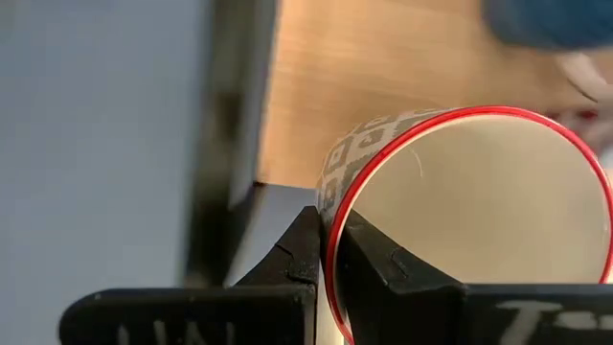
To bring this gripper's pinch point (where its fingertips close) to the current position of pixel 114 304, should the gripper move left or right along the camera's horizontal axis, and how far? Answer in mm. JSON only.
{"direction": "left", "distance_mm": 31}

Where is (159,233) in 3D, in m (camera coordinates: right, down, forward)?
(-0.120, 0.051, 0.254)

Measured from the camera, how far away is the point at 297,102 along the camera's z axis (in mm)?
202

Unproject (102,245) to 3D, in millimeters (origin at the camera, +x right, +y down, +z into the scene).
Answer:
(-165, 61, 252)

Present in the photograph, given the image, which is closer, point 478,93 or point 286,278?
point 286,278

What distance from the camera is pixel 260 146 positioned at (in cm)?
20.5

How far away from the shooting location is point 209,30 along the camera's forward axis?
23.2cm

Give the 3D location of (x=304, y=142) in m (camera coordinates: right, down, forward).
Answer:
(-0.001, -0.019, 0.207)

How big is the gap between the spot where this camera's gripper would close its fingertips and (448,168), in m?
0.052

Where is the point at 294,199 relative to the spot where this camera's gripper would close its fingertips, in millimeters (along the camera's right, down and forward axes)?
(-19, 5, 149)

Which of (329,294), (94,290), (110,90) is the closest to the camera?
(329,294)

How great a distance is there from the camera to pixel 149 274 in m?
0.259

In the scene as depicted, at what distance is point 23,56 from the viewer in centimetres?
22.4

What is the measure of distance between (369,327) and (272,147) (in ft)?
0.489

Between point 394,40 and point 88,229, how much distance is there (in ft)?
0.892

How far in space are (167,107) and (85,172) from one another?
82 mm

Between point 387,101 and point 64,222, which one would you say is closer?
point 387,101

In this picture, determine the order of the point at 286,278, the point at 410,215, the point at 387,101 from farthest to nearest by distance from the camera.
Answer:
the point at 387,101, the point at 410,215, the point at 286,278

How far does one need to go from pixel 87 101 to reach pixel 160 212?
10.0 cm

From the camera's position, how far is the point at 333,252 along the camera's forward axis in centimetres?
8.3

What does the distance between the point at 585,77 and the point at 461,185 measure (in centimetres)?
18.0

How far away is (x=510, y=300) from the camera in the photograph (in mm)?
35

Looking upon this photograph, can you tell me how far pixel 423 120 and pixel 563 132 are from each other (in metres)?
0.041

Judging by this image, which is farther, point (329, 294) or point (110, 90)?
point (110, 90)

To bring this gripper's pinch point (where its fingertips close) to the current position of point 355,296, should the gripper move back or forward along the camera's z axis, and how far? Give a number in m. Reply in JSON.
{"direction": "back", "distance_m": 0.029}

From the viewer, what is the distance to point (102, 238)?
0.251 metres

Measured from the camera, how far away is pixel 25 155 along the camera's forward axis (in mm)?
235
